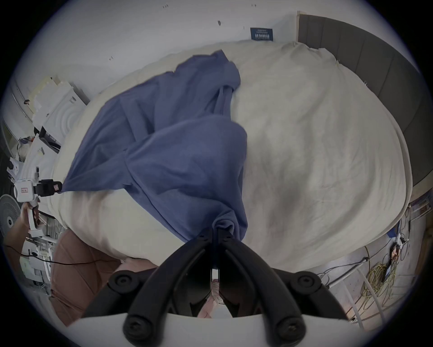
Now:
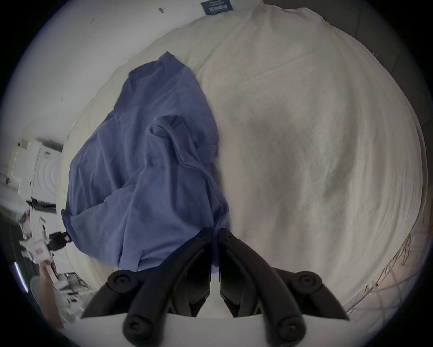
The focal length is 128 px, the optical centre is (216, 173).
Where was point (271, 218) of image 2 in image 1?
[262, 118]
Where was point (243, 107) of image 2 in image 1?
[256, 81]
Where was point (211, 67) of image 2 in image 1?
[244, 64]
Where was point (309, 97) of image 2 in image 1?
[295, 85]
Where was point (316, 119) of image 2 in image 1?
[296, 92]
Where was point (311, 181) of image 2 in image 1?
[288, 111]
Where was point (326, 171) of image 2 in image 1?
[298, 110]
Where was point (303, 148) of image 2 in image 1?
[284, 99]
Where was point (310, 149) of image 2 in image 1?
[289, 100]
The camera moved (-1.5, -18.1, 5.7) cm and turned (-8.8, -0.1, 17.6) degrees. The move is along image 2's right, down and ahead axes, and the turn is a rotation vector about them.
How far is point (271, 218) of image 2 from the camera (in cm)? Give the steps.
In image 1: (262, 118)
Lens distortion: too large to triangulate
Depth ≈ 11.6 cm
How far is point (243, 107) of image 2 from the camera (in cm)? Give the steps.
In image 1: (256, 81)
Lens distortion: too large to triangulate
Depth ≈ 14.2 cm
